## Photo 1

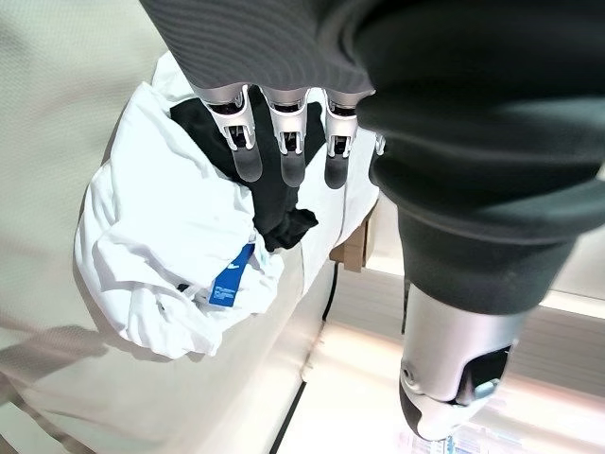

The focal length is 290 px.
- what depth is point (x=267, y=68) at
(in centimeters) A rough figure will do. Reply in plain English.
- 7 cm from the camera.
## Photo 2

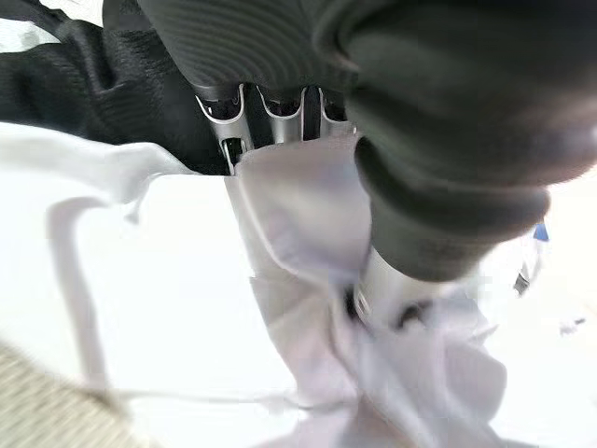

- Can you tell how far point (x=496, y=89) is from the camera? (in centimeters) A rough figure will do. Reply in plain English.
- I'd estimate 4 cm.
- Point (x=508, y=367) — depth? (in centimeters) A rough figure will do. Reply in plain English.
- 12 cm or so.
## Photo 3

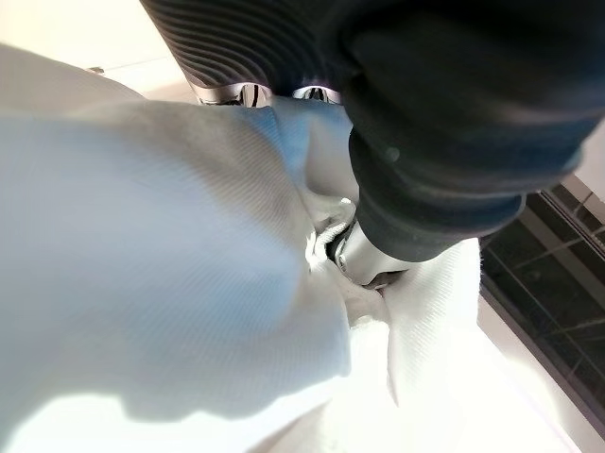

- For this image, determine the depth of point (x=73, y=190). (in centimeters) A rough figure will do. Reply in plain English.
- I'd say 7 cm.
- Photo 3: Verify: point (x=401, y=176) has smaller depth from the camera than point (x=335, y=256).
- Yep.
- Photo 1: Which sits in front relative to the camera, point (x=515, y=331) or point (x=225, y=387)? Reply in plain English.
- Point (x=515, y=331) is nearer.
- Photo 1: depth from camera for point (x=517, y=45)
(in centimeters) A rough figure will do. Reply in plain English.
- Its depth is about 4 cm.
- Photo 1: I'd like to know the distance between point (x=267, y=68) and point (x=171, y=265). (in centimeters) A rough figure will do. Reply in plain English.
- The distance is about 31 cm.
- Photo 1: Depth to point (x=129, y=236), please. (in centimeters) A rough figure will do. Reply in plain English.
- Approximately 32 cm.
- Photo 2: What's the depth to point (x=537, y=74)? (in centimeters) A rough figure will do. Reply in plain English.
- Roughly 4 cm.
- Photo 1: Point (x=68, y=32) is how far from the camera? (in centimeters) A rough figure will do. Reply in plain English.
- Roughly 24 cm.
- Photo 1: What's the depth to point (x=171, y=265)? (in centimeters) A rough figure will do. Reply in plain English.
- About 34 cm from the camera.
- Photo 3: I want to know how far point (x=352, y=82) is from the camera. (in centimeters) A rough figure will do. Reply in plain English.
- It's 6 cm away.
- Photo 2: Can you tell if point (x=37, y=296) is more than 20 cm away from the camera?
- Nope.
